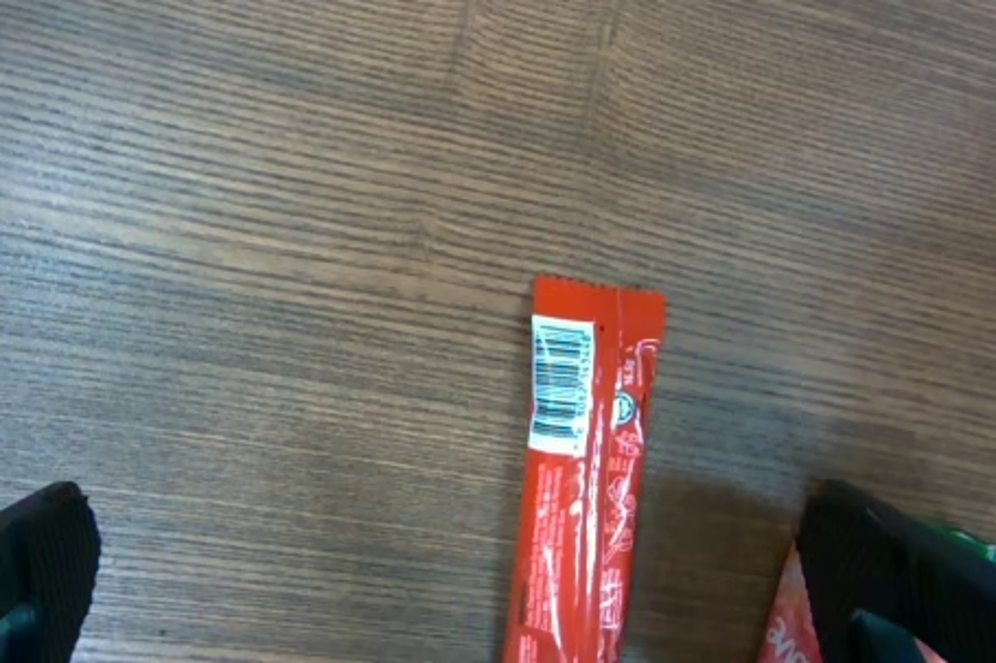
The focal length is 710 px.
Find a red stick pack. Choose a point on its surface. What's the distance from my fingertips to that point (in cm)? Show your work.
Where the fingertips would meet: at (447, 522), depth ≈ 9.5 cm
Red stick pack: at (598, 324), depth ≈ 17.7 cm
Ahead = object depth - fingertip depth = 17.7 - 9.5 = 8.2 cm
Right of the fingertips ≈ 3.7 cm
Down from the fingertips ≈ -2.0 cm
Total distance = √(ahead² + right² + down²) = √(8.2² + 3.7² + (-2.0)²) = 9.2 cm
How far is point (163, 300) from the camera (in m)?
0.164
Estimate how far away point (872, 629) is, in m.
0.082
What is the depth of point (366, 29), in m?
0.172
